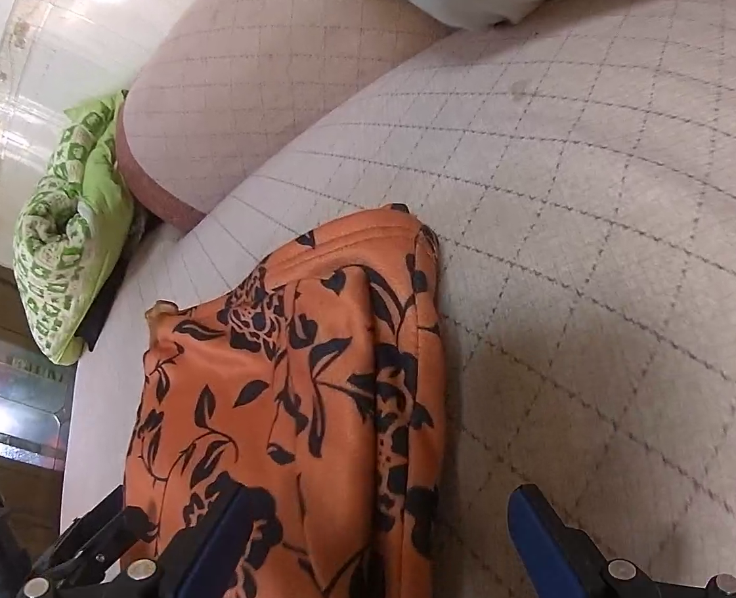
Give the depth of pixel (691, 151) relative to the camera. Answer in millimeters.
Maybe 120mm.
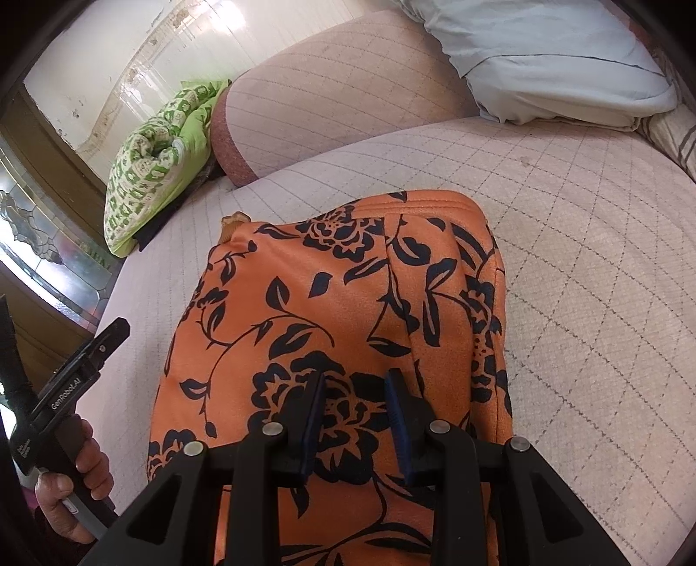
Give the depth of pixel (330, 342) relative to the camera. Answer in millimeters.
Maybe 133mm.
